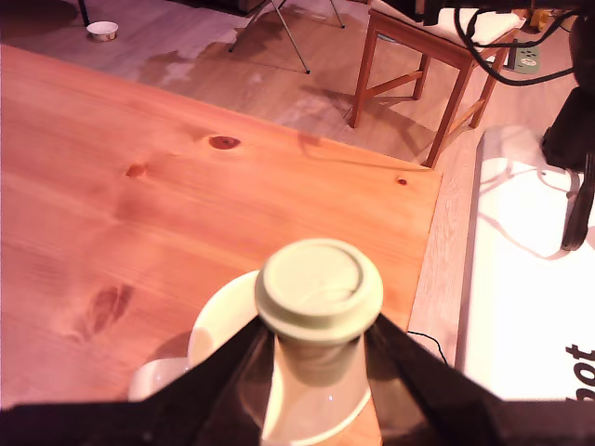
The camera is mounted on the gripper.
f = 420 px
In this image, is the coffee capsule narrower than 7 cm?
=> Yes
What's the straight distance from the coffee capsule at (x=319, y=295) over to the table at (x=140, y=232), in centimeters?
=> 24.4 cm
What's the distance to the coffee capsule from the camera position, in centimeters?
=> 11.1 cm
